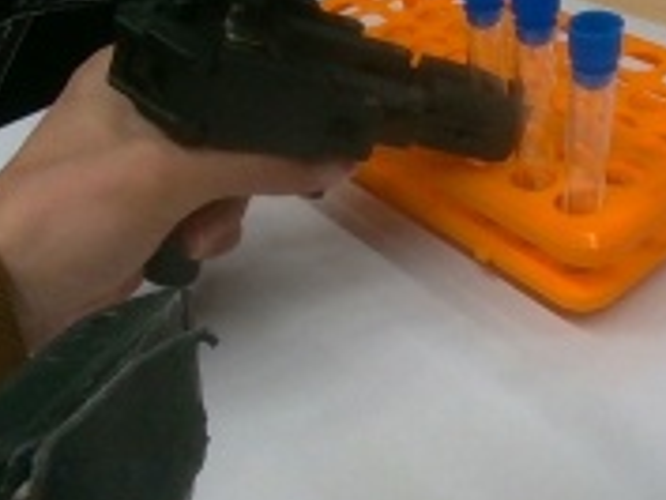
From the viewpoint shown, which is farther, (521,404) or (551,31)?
(521,404)

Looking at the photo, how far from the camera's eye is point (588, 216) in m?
0.27

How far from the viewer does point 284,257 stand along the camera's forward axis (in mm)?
366

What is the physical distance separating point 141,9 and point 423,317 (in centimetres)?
14.8

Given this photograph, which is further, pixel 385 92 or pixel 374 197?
pixel 374 197

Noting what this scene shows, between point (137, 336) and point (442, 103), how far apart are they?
0.706 feet

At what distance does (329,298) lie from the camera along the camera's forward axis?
340mm

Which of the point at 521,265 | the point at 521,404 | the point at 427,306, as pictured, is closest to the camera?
the point at 521,404

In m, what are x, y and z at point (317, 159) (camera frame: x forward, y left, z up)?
(0.272, 0.004, 0.029)

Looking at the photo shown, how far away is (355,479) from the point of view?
27.0cm

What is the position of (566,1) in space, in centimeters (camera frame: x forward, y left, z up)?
(49.7, -14.5, 15.4)

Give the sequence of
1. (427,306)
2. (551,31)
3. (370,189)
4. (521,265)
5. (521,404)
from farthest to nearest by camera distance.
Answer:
(370,189) → (427,306) → (521,265) → (521,404) → (551,31)

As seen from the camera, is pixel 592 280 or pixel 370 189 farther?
pixel 370 189

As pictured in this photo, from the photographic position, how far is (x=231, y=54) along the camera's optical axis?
0.25 meters

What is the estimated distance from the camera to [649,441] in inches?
9.98

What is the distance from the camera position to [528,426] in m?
0.27

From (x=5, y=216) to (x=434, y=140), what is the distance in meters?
0.14

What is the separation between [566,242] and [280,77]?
10.8 cm

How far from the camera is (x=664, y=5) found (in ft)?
1.69

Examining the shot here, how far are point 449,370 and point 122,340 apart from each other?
0.23m

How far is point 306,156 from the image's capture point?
267mm

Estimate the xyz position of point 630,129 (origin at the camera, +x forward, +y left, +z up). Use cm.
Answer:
(30.6, -11.5, 4.7)

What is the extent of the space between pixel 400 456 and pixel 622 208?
114mm
